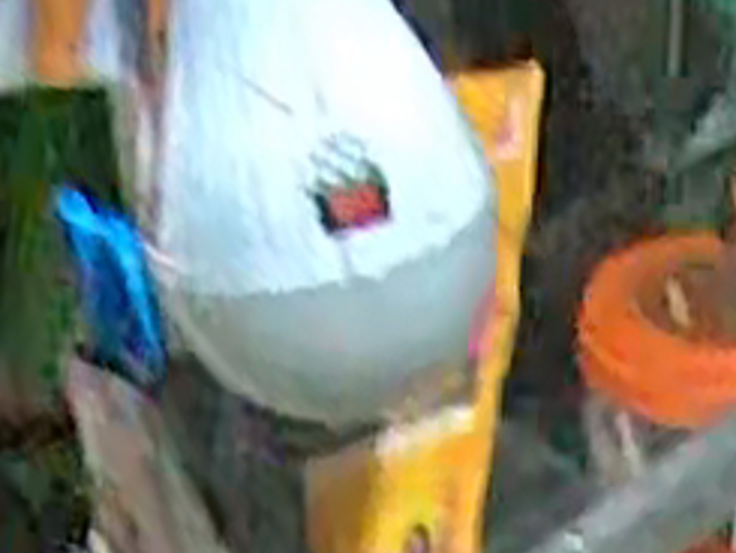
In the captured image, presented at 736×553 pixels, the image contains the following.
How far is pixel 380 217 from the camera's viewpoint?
46.9 cm

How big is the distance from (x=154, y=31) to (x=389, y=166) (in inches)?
2.38

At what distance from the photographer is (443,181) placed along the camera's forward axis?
18.90 inches

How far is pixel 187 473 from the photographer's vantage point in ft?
1.77

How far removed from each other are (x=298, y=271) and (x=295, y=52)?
0.05m

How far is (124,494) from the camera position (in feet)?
1.83

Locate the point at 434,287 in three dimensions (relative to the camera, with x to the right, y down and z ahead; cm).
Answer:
(1.4, 0.2, 48.1)

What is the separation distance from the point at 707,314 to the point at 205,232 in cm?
37.3

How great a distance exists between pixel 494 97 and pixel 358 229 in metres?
0.14

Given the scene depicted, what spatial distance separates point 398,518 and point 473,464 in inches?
1.12

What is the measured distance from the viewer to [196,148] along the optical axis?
0.47 metres

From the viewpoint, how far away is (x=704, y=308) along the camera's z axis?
32.03 inches

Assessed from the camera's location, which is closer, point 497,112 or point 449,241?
point 449,241

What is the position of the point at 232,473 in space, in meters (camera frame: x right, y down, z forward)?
(-0.034, 0.050, 0.566)

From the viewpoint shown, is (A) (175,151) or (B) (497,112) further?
(B) (497,112)

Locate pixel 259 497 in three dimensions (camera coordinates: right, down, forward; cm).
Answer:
(-2.8, 5.8, 58.8)

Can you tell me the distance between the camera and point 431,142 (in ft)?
1.58

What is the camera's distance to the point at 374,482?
0.64 m

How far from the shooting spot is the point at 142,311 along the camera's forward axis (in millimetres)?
511

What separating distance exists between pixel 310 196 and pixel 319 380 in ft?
0.17
